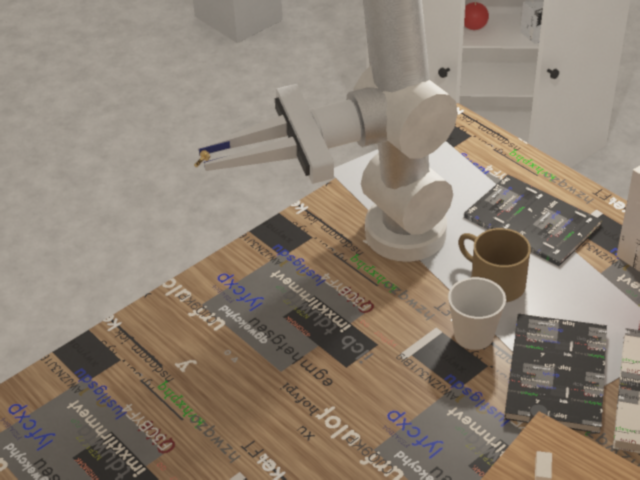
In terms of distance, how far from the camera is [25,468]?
160.2 centimetres

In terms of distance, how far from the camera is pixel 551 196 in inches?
76.91

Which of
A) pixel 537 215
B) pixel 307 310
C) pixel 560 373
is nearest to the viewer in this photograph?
pixel 560 373

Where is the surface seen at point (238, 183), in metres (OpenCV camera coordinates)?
(-0.229, -0.159, 3.343)

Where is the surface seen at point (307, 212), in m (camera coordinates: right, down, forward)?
(-0.021, -0.045, 1.962)

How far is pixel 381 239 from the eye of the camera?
6.089 ft

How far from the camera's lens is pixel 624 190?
3.267 m

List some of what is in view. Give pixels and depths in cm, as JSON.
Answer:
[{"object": "mug", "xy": [499, 253], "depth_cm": 183.7}, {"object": "block", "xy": [543, 466], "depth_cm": 132.8}]

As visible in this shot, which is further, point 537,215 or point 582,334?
point 537,215

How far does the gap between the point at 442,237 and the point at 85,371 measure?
0.585 m

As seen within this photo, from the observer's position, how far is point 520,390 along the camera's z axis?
1.651 meters

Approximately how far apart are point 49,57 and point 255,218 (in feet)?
3.483

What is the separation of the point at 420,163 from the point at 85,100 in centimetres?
210.3

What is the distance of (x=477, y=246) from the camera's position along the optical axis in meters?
1.801

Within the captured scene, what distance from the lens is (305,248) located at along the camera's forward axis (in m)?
1.899

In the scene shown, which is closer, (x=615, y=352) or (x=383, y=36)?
(x=383, y=36)

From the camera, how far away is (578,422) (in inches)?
63.29

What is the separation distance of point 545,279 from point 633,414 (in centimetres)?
29.1
